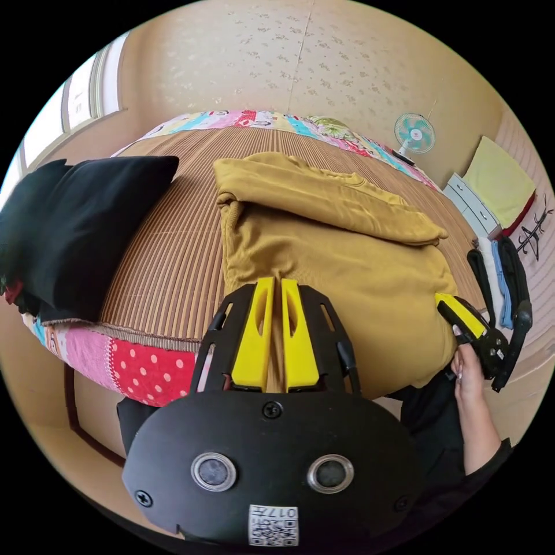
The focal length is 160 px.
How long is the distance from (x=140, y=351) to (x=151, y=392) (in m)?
0.058

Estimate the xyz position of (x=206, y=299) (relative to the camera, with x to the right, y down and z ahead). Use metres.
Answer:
(-0.094, 0.020, 0.198)

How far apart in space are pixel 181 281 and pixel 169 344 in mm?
87

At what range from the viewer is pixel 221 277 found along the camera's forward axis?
21.5 centimetres

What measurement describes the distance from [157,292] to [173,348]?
8.4 cm

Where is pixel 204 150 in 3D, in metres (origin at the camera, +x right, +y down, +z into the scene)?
(-0.274, -0.493, 0.442)

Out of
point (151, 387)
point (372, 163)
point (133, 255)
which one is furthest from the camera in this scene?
point (372, 163)

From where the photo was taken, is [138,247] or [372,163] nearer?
[138,247]

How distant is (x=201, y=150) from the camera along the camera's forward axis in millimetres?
441

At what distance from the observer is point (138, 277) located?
0.645 ft

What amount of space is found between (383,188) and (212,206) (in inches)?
25.50

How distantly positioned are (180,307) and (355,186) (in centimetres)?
52.7

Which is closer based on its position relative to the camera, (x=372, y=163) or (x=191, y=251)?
(x=191, y=251)

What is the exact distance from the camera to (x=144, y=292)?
188 millimetres

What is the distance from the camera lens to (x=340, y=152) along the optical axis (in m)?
0.672

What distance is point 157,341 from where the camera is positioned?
16.0 cm

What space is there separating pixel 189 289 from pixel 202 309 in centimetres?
3.6

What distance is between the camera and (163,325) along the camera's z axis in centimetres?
17.1

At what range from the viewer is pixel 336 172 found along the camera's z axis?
49.5 cm

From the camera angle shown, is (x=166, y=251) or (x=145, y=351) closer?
(x=145, y=351)

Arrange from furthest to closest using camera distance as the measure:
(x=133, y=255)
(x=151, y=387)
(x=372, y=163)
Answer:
(x=372, y=163) → (x=133, y=255) → (x=151, y=387)

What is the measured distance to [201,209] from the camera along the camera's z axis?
0.921 ft

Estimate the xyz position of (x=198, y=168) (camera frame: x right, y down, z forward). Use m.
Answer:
(-0.234, -0.334, 0.369)
